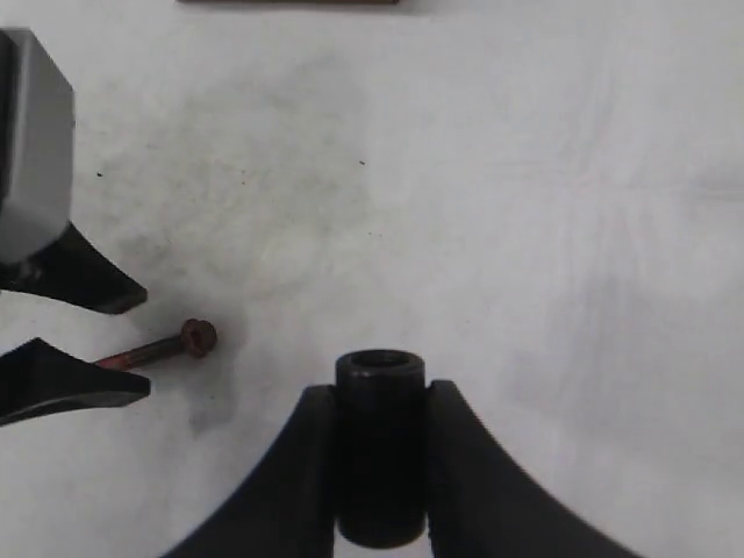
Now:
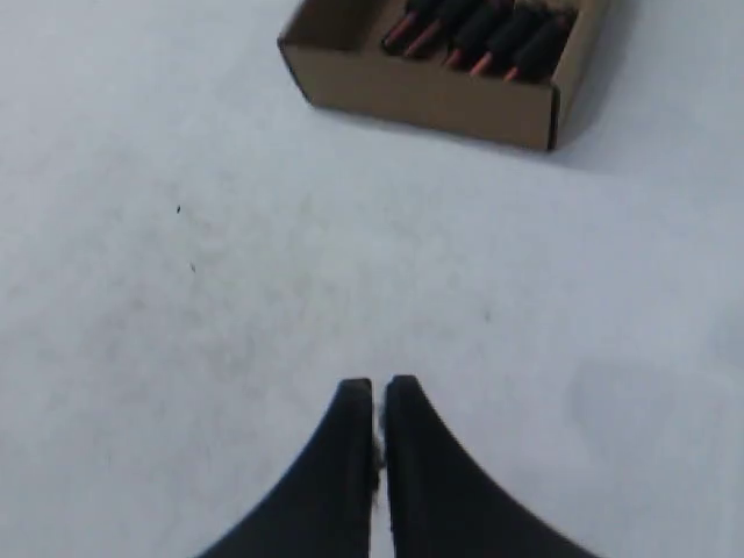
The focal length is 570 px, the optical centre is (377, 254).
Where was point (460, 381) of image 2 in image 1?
[367, 220]
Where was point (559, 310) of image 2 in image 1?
[438, 148]
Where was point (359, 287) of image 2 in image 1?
[273, 167]
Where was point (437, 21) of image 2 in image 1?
out of view
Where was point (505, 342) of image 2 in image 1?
[398, 182]
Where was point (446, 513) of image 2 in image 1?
on the gripper
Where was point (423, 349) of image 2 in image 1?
[334, 203]
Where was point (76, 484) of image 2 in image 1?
hidden
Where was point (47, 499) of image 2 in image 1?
hidden
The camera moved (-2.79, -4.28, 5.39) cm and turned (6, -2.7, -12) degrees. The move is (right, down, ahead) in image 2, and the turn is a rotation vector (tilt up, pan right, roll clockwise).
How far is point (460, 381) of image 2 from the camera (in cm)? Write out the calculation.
Same point in image 1: (367, 220)
Lens distortion: small
Without the rotation = (367, 220) rotated by (-6, 2.7, 12) degrees = (395, 281)
Parallax in y = 281 - 381 = -100 px
Pixels from centre = 281 - 254 = 27 px
Depth = (focal length * move down - pixels from centre * move ahead) / parallax = (570 * (-4.28) - 27 * 5.39) / (-100) = (-2439.6 - 145.53) / (-100) = -2585.13 / (-100) = 25.9 cm
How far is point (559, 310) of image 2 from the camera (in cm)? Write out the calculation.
Same point in image 1: (438, 148)
Lens distortion: small
Without the rotation = (438, 148) rotated by (-6, 2.7, 12) degrees = (479, 225)
Parallax in y = 225 - 310 = -85 px
Pixels from centre = 225 - 254 = -29 px
Depth = (focal length * move down - pixels from centre * move ahead) / parallax = (570 * (-4.28) - (-29) * 5.39) / (-85) = (-2439.6 - (-156.31)) / (-85) = -2283.29 / (-85) = 26.9 cm
